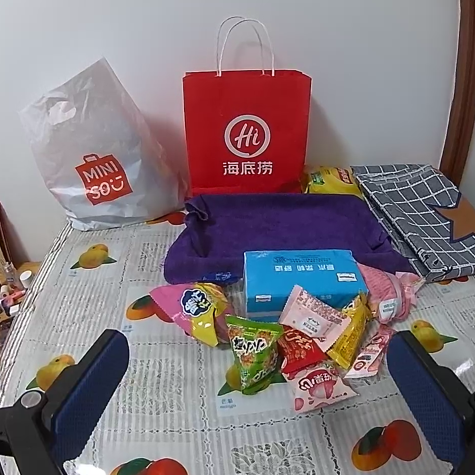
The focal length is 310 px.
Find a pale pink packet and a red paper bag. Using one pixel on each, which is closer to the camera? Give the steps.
Pale pink packet: pixel (314, 320), depth ≈ 34.9 cm
Red paper bag: pixel (246, 131), depth ≈ 54.0 cm
Compare the depths: 34.9 < 54.0
Closer: pale pink packet
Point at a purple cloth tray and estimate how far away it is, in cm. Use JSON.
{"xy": [284, 225], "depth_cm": 58.0}
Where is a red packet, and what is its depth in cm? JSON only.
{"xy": [301, 348], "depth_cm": 33.9}
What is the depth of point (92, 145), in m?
0.448
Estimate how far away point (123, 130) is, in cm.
45.1
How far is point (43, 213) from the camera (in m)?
0.678
